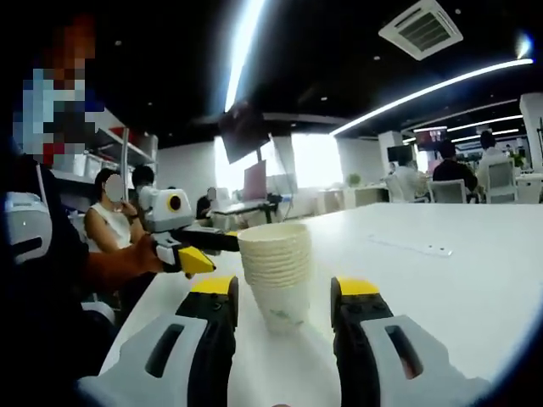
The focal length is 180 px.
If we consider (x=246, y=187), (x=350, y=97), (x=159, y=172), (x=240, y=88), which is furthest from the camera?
(x=159, y=172)

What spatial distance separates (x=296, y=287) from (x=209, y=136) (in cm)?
521.0

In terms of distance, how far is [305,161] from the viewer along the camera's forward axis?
5.637 metres

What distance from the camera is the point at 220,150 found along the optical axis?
468.0cm

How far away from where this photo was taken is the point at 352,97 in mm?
3480

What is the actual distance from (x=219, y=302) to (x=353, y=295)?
67 mm

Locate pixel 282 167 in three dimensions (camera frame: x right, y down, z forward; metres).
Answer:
(0.007, -0.862, 5.175)

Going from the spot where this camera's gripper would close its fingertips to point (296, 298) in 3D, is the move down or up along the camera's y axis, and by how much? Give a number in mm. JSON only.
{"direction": "down", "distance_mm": 43}

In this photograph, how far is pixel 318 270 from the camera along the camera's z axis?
34.5cm

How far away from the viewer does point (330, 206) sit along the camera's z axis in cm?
494.6

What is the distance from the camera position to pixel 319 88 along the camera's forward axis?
311.0cm

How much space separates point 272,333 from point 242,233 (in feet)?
0.439

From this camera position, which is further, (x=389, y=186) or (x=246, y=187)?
(x=389, y=186)

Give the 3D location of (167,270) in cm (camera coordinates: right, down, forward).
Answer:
(-19.3, 12.3, 24.1)

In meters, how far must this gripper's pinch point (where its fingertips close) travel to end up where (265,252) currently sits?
0.033

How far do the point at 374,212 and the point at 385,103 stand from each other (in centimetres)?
423.4

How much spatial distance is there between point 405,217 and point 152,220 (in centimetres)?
79.4

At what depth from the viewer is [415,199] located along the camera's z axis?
175.3cm

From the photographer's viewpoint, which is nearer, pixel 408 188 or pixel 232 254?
pixel 232 254

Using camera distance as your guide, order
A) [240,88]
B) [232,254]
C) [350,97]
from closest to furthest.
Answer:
[232,254] < [240,88] < [350,97]

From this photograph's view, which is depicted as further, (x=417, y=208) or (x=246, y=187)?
(x=246, y=187)

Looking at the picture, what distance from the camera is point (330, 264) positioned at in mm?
363

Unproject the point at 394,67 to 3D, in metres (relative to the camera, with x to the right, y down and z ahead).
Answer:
(1.922, -2.210, 1.997)

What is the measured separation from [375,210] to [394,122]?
5920 mm

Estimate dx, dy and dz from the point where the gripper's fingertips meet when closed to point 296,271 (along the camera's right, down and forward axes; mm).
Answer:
(2, 11, 24)

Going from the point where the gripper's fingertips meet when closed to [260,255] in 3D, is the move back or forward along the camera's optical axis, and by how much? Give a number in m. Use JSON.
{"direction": "forward", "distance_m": 0.020}

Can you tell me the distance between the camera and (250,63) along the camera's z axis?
2155 mm
